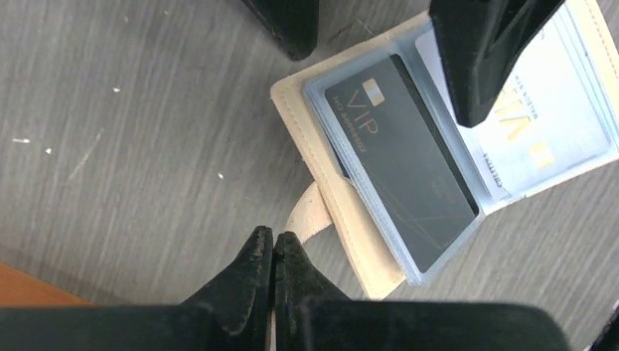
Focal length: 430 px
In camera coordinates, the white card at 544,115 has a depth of 19.9 cm.
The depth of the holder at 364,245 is 17.9 cm.
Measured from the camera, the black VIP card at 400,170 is 18.4 cm away.
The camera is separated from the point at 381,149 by 18.0 cm.
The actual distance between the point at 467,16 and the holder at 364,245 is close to 10.1 cm.
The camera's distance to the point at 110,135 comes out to 23.0 cm.
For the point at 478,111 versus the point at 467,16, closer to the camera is the point at 467,16.
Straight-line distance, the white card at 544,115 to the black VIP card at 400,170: 7.3 cm.
